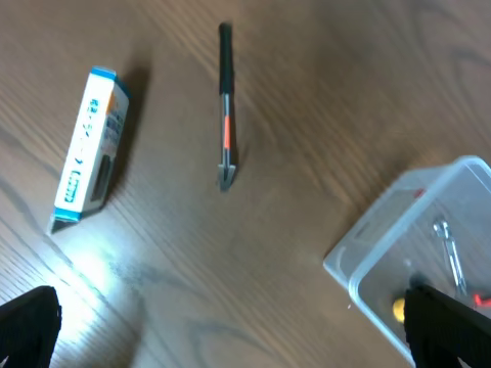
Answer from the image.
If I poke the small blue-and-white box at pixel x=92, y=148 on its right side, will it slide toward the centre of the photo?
No.
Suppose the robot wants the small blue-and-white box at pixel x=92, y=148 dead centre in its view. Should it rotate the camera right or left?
Left.
